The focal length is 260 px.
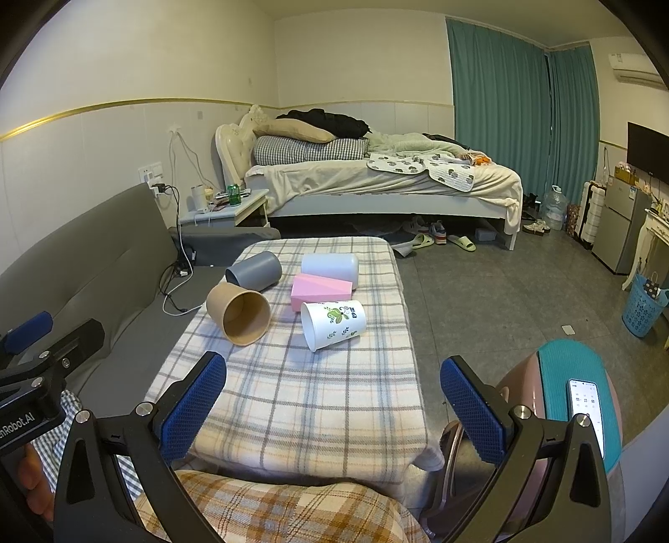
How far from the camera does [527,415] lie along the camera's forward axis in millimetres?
59

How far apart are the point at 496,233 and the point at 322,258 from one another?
6.257 ft

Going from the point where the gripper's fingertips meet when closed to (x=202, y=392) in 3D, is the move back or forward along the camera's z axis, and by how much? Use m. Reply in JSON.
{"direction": "back", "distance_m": 0.045}

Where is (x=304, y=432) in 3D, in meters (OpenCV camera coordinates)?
(-0.034, 0.176, 0.261)

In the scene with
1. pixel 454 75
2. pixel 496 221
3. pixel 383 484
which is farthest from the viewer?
pixel 454 75

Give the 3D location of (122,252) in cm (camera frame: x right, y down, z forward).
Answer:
(-80.7, -11.0, 73.7)

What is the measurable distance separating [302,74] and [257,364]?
10.915 ft

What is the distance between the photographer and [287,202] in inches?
66.43

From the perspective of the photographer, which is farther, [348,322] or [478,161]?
[478,161]

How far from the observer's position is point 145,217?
863 mm

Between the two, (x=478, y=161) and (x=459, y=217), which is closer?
(x=478, y=161)

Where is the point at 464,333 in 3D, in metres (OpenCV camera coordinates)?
(0.588, 0.235, 1.042)

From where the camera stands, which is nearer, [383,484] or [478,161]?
[383,484]

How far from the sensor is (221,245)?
1.030 meters

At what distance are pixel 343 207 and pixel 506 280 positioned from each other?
1167mm

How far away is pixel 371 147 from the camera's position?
1.883 metres

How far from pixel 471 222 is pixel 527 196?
6.062 ft

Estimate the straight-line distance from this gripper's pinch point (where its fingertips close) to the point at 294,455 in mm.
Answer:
194

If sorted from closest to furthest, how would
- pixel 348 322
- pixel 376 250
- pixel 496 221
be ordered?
pixel 348 322
pixel 376 250
pixel 496 221

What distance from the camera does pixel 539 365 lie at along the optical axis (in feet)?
1.093

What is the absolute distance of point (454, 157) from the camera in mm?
1689

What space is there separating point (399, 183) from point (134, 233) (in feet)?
4.902

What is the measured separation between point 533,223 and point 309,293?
2723mm

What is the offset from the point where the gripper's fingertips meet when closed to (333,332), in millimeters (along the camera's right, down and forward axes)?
(-2, 33, 216)

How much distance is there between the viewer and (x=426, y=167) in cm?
142.9

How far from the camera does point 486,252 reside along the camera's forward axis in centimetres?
164.2

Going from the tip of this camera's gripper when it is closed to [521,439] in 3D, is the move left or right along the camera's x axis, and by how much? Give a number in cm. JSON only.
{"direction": "right", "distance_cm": 5.5}
